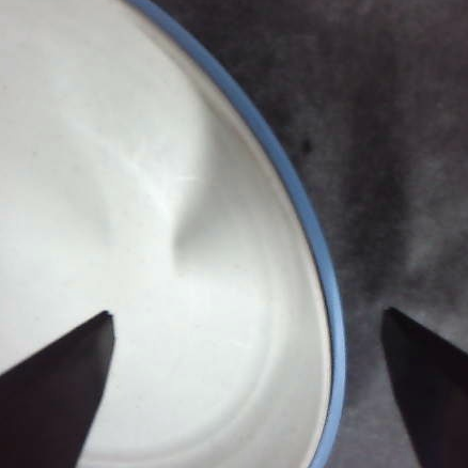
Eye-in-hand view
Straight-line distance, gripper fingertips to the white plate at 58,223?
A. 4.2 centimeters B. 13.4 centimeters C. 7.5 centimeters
C. 7.5 centimeters
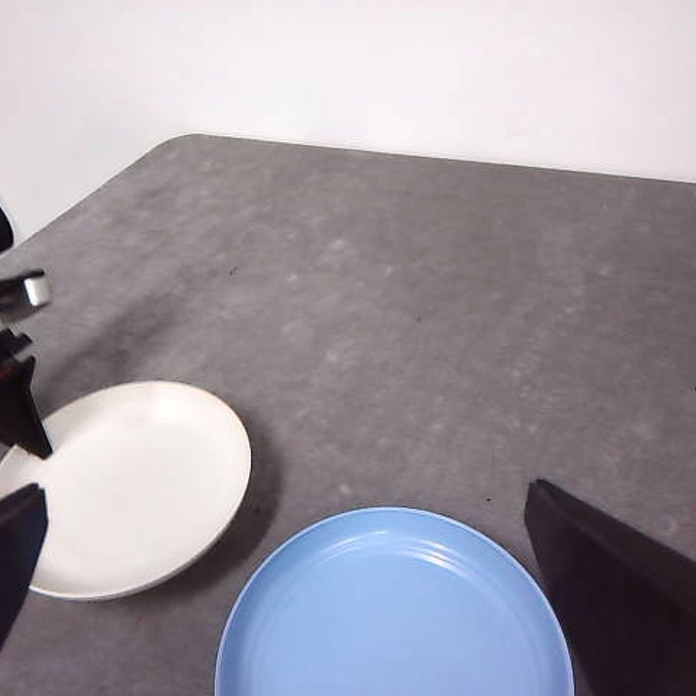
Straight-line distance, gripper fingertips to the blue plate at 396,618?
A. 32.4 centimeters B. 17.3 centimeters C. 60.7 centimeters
A. 32.4 centimeters
